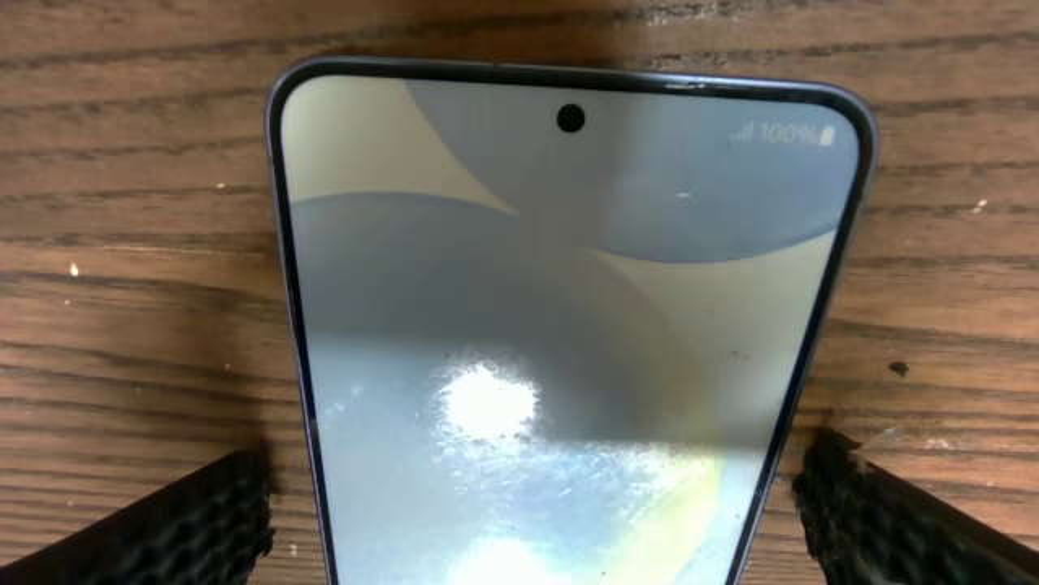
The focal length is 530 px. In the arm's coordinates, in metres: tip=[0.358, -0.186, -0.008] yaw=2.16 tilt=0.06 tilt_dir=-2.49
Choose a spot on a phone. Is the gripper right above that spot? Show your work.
Phone: at (564, 229)
Spot straight below the gripper: (515, 480)
Offset right in the picture ~ 0.006 m
Offset up in the picture ~ 0.047 m
Picture right, in the arm's axes = (cos(yaw), sin(yaw)) = (cos(2.16), sin(2.16)) = (-0.556, 0.831)
Picture up, in the arm's axes = (-sin(yaw), cos(yaw)) = (-0.831, -0.556)
Move = offset right * picture right + offset up * picture up = 0.006 * (-0.556, 0.831) + 0.047 * (-0.831, -0.556) = (-0.042, -0.021) m
Target = tip + move = (0.358, -0.186) + (-0.042, -0.021) = (0.316, -0.207) m
Distance to move = sqrt((-0.042)**2 + (-0.021)**2) = 0.047 m
Lined up (within 0.02 m)? 0.047 >= 0.02, so no
